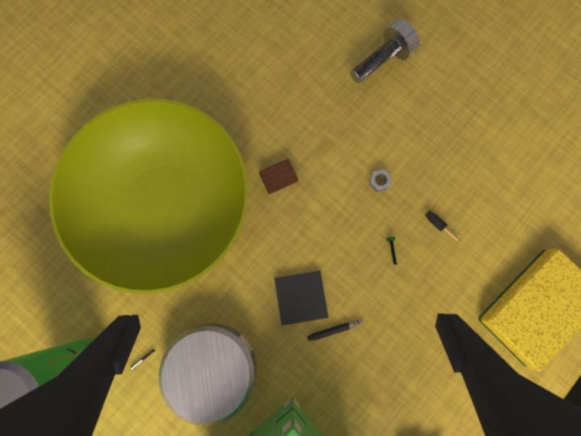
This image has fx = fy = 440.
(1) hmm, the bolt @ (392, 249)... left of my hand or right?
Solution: right
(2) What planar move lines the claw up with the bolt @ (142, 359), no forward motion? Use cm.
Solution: 13.9 cm to the left / 22.8 cm down
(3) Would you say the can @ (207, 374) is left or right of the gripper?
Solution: left
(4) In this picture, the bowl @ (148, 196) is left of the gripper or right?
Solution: left
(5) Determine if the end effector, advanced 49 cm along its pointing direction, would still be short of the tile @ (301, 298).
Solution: nope
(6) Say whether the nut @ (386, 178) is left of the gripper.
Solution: nope
